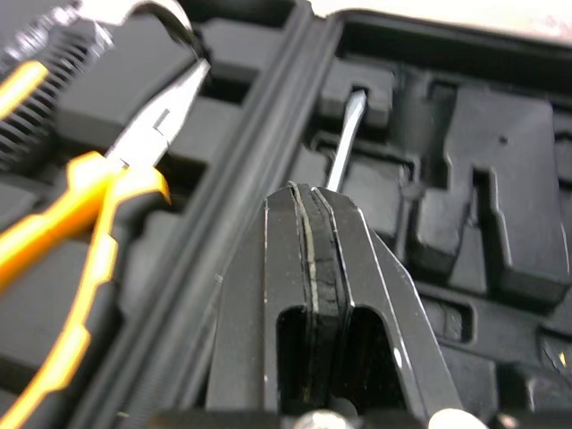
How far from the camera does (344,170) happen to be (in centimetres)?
13.0

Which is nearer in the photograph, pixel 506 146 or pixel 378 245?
pixel 378 245

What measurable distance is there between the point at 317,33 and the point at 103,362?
15.7 cm

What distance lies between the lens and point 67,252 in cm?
11.2

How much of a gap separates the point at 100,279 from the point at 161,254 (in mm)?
18

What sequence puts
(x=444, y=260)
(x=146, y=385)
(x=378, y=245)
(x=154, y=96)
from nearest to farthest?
(x=378, y=245) → (x=146, y=385) → (x=444, y=260) → (x=154, y=96)

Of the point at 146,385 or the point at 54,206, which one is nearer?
the point at 146,385

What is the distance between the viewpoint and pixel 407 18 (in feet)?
0.561

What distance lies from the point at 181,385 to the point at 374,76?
0.460ft

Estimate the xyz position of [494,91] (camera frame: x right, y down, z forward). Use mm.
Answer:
(101, -58, 167)

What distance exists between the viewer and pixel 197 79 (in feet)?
0.492

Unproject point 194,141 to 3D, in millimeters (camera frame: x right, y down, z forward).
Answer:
(-33, -26, 130)

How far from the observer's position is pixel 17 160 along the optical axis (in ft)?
0.440

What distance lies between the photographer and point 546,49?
0.158 m

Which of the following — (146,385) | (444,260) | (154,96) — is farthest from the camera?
(154,96)

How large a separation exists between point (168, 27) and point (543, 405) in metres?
0.207

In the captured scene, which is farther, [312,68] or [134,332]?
[312,68]

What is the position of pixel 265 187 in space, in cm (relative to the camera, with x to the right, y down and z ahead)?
(-0.6, -0.9, 12.0)

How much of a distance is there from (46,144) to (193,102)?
6.2cm

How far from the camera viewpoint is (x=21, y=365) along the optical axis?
94 mm

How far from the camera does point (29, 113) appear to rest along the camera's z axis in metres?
0.138

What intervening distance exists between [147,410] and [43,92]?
0.431 ft

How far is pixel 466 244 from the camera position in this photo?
4.68 inches
